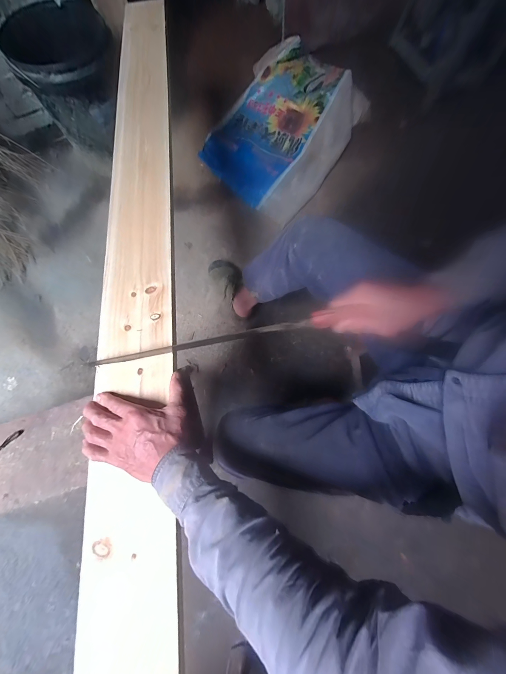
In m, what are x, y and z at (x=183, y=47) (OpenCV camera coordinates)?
(-0.298, -1.231, 1.085)

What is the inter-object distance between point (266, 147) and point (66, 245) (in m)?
0.93

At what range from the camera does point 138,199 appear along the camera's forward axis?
54.7 cm

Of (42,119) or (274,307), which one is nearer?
(274,307)

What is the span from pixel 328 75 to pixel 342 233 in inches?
43.53

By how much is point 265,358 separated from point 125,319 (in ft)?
1.87

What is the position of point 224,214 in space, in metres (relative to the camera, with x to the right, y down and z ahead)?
(-0.123, -0.527, 1.095)

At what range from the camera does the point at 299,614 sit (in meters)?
0.21

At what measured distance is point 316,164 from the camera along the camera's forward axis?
109.3 centimetres

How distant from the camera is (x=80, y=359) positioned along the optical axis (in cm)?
91.3

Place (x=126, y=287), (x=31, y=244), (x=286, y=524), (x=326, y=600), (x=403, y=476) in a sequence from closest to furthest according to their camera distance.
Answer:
1. (x=326, y=600)
2. (x=403, y=476)
3. (x=126, y=287)
4. (x=286, y=524)
5. (x=31, y=244)

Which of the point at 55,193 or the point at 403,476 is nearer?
the point at 403,476

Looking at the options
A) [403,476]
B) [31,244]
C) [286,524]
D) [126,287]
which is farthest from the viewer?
[31,244]

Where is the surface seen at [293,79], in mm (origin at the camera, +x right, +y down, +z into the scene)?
(180, -1154, 1141)

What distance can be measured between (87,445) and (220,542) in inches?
9.34

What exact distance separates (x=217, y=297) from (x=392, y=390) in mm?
738

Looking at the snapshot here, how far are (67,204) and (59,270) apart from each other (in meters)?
0.27

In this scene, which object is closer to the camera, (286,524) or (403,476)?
(403,476)

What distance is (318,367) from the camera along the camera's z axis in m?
0.92

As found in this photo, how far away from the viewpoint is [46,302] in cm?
98.2

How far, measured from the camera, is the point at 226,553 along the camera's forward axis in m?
0.25

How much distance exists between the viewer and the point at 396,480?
0.40 metres

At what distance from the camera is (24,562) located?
2.526ft
